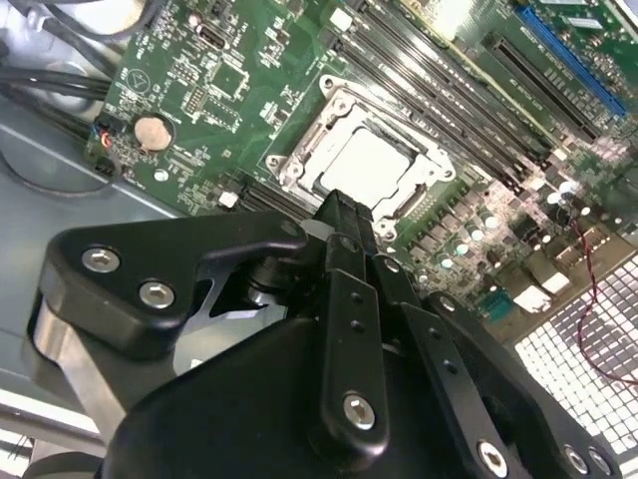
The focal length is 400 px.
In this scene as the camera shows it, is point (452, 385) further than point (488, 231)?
No

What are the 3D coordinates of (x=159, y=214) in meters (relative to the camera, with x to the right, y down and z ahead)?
(-0.100, -0.014, 0.249)

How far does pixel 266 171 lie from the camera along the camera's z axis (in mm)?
247

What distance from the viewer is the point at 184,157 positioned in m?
0.240

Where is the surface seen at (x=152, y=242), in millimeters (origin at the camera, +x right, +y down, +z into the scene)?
(-35, 1, 83)

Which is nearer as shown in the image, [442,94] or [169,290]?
[169,290]

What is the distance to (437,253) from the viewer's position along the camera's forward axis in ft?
0.939

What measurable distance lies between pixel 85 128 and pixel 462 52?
0.228 m

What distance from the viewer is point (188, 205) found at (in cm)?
25.8

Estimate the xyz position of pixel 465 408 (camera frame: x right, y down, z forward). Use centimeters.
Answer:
(2.8, 3.3, 7.5)

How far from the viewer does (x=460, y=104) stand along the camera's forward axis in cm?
22.7

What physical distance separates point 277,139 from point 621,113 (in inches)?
7.93

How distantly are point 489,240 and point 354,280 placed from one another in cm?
21.3

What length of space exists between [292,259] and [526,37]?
192mm

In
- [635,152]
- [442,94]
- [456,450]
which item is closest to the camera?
[456,450]

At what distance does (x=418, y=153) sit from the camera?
237mm

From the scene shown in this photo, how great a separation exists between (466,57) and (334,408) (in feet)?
0.694

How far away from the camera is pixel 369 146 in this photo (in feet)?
0.759

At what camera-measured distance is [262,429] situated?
62mm

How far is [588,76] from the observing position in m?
0.213

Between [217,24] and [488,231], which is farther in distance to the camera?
[488,231]

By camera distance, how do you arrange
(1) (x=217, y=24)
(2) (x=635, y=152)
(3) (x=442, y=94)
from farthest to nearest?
1. (2) (x=635, y=152)
2. (3) (x=442, y=94)
3. (1) (x=217, y=24)

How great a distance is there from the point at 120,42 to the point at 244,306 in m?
0.189
